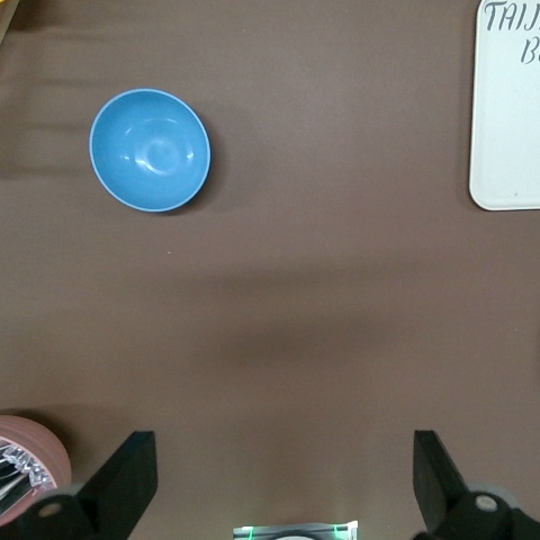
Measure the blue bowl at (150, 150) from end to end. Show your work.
Physical size ≈ 13.6 cm
Edge pixels: (150, 89), (150, 212)
Size in pixels = 212 - 89 = 123 px
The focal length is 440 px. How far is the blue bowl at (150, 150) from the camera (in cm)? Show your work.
Distance from the camera = focal length · physical size / size in pixels = 440 · 13.6 / 123 = 48.7 cm
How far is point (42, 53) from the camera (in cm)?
50.4
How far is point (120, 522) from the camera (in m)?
0.124
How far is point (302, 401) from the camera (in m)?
0.622
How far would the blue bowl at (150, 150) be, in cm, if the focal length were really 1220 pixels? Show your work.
Distance from the camera = focal length · physical size / size in pixels = 1220 · 13.6 / 123 = 134.9 cm
